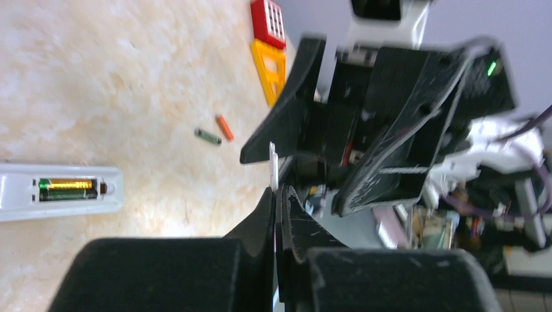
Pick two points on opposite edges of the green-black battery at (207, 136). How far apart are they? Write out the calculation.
Real span: about 4.5 cm
Edges: (194, 130), (220, 143)
Span in the image = sqrt((220 - 194)^2 + (143 - 130)^2) = 29 px
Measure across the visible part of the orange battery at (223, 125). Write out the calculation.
Real span: about 4.3 cm
Edges: (218, 116), (231, 139)
Span in the image = sqrt((231 - 218)^2 + (139 - 116)^2) = 26 px
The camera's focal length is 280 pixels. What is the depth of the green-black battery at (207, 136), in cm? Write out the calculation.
Distance = focal length * real span / span in the image = 280 * 4.5 / 29 = 43.4 cm
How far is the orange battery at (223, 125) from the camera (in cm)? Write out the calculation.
Distance = focal length * real span / span in the image = 280 * 4.3 / 26 = 46.3 cm
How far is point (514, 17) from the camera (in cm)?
53.2
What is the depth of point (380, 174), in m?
0.174
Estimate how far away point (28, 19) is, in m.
0.280
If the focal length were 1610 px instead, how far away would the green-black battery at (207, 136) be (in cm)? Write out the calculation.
Distance = focal length * real span / span in the image = 1610 * 4.5 / 29 = 249.8 cm
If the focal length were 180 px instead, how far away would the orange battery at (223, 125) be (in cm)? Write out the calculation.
Distance = focal length * real span / span in the image = 180 * 4.3 / 26 = 29.8 cm
